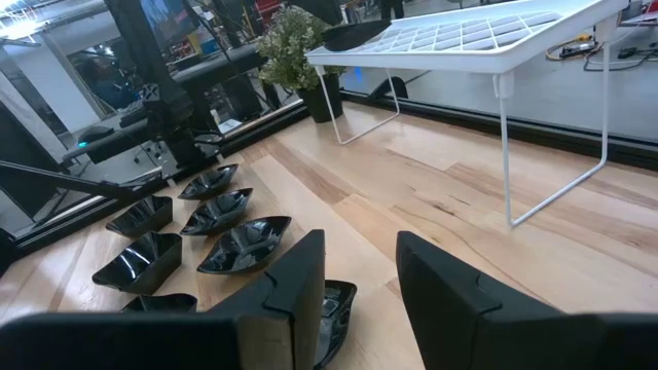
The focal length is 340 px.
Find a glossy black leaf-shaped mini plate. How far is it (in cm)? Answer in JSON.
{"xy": [243, 250], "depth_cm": 35.6}
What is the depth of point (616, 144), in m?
0.312
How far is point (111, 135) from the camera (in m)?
1.022
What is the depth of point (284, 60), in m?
0.610
